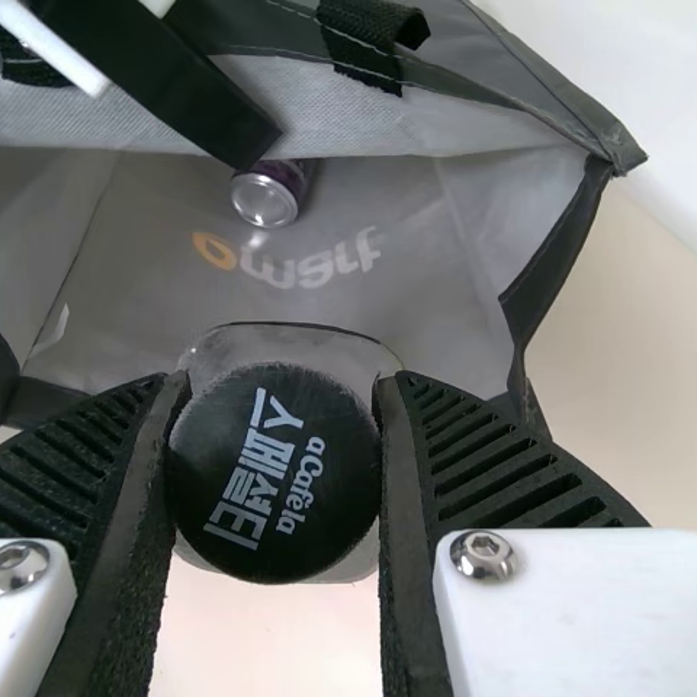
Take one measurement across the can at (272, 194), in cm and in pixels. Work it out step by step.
Real size ≈ 5.5 cm
Edges: (231, 194), (304, 194)
Size in pixels = 304 - 231 = 73 px
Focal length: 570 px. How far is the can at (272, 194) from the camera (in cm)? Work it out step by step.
Distance = focal length · real size / size in pixels = 570 · 5.5 / 73 = 42.9 cm
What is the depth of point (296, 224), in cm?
45.1
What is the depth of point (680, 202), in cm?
44.9
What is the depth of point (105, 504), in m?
0.08
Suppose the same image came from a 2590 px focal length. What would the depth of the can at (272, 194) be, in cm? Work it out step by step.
Distance = focal length · real size / size in pixels = 2590 · 5.5 / 73 = 195.1 cm
